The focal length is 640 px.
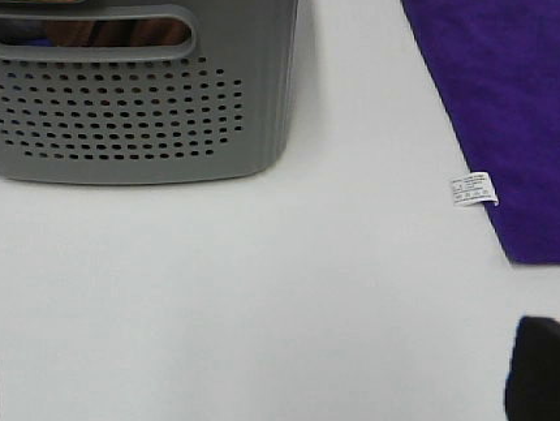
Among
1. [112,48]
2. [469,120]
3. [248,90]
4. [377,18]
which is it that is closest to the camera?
[112,48]

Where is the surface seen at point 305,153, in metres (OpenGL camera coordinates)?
(0.019, 0.043, -0.487)

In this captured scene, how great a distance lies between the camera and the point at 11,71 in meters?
0.366

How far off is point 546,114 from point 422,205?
144 mm

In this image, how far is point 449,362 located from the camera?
38.6 cm

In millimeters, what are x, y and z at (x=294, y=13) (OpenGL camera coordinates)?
(9, 117, -382)

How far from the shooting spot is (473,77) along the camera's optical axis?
1.784 ft

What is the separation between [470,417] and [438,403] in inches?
0.72

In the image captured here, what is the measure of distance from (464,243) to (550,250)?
54mm

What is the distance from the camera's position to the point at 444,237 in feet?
1.453

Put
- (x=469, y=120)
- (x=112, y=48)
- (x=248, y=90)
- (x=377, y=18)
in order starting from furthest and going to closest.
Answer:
(x=377, y=18), (x=469, y=120), (x=248, y=90), (x=112, y=48)

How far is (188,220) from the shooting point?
1.453 feet

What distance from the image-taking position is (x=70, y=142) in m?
0.416

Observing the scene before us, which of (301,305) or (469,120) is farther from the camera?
(469,120)

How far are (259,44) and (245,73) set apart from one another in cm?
2.2

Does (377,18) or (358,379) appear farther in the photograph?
(377,18)

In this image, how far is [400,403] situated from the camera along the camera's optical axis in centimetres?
36.9

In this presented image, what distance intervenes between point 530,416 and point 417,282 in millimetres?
306

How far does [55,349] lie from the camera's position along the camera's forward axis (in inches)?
14.98

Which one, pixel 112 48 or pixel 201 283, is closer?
pixel 112 48

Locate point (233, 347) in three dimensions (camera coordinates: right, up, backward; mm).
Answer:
(-28, -82, -386)

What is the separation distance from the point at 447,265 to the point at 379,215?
0.056 meters

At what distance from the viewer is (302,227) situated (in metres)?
0.443
